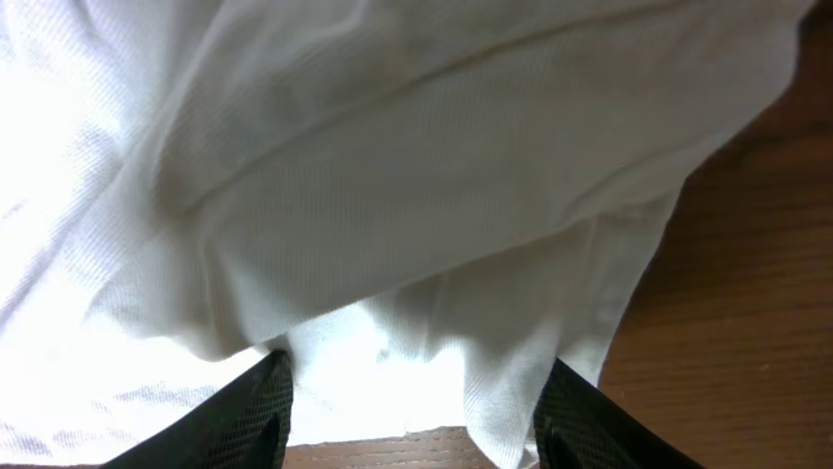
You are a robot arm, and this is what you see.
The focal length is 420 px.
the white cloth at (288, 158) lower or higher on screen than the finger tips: higher
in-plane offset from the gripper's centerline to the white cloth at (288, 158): 2 centimeters to the left; 5 centimeters up
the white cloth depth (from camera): 7 centimeters
